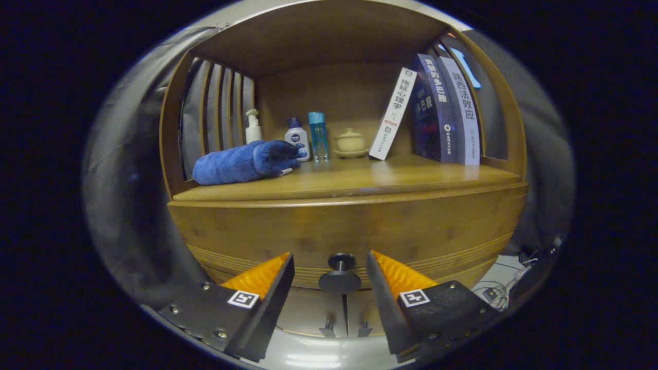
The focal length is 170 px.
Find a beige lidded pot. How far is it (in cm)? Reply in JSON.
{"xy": [350, 142], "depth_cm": 36.7}
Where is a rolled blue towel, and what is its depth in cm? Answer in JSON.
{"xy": [245, 162], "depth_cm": 20.6}
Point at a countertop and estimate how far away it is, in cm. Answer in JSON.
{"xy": [390, 177], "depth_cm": 17.0}
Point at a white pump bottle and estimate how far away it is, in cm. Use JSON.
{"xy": [252, 127], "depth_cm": 37.5}
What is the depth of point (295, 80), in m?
0.404
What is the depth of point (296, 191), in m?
0.154
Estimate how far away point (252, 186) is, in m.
0.196
